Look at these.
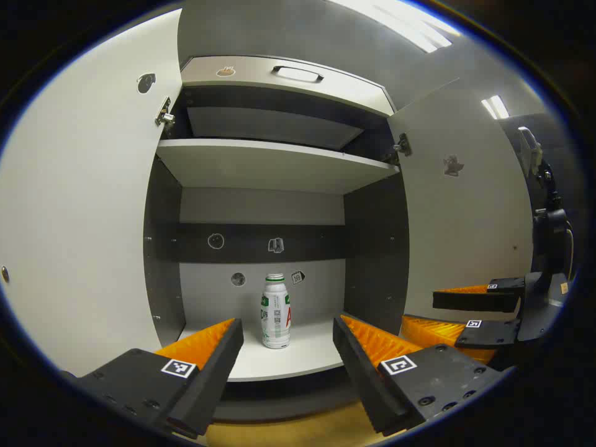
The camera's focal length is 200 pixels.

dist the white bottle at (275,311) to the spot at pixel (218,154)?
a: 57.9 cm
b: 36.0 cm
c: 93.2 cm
b
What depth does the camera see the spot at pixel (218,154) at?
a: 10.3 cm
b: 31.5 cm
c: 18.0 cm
b
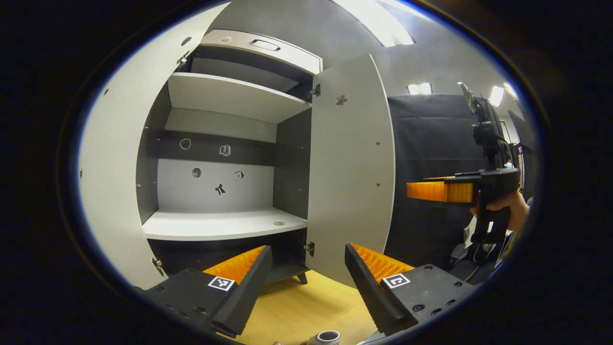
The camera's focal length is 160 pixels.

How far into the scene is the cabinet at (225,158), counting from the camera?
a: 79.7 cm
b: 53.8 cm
b
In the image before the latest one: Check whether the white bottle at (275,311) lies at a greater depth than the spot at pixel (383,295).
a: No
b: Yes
a
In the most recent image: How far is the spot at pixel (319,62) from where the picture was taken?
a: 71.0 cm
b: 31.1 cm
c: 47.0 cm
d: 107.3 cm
c
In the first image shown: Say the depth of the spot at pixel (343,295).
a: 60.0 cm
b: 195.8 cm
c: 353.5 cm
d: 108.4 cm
a
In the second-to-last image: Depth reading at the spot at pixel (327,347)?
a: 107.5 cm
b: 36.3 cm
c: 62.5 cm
b
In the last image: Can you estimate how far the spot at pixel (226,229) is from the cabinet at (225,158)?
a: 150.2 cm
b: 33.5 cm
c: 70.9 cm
b
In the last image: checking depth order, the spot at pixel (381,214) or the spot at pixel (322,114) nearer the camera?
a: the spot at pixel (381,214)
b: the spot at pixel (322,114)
a
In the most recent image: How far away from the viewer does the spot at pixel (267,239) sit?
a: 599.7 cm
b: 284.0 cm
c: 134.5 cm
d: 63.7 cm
d
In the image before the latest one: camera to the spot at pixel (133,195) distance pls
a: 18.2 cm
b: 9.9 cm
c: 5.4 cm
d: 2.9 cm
a
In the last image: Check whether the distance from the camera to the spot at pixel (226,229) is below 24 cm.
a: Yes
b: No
b
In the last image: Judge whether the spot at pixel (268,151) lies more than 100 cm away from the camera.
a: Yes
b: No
b
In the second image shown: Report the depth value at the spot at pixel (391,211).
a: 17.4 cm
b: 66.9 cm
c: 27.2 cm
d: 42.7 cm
c
